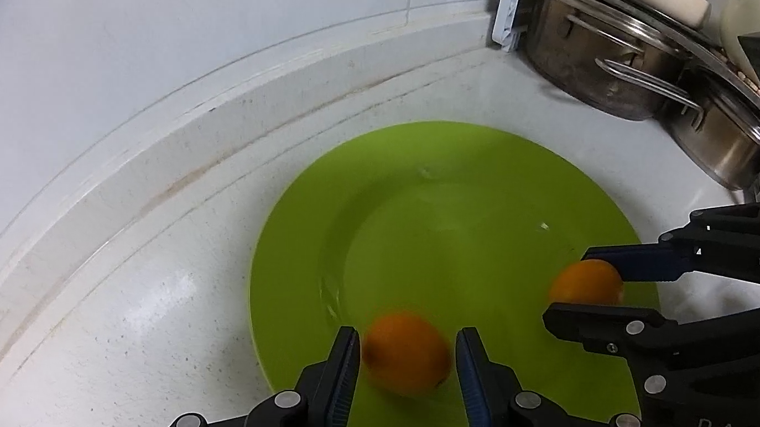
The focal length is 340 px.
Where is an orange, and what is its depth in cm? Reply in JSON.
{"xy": [406, 357], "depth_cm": 11.5}
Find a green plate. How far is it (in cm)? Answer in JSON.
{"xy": [453, 222], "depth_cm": 19.1}
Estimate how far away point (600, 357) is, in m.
0.145
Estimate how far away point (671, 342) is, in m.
0.080
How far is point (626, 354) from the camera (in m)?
0.095
